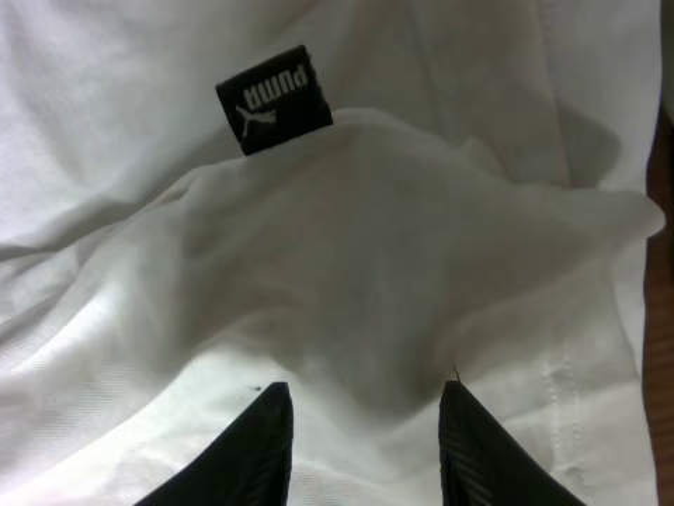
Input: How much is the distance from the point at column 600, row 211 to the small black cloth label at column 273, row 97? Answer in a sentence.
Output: The vector from the point at column 600, row 211 to the small black cloth label at column 273, row 97 has a length of 7.7 cm.
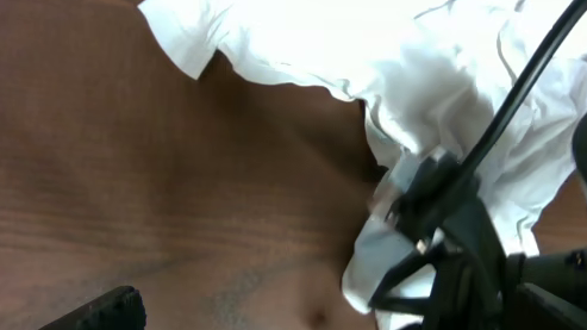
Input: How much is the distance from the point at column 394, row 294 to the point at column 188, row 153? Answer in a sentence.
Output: The vector from the point at column 394, row 294 to the point at column 188, row 153 has a length of 17.5 cm.
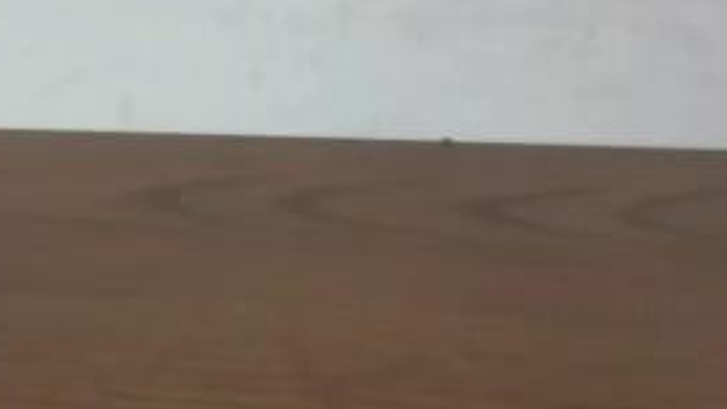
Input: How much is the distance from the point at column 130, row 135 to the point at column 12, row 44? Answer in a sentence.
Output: The vector from the point at column 130, row 135 to the point at column 12, row 44 has a length of 10.0 cm.
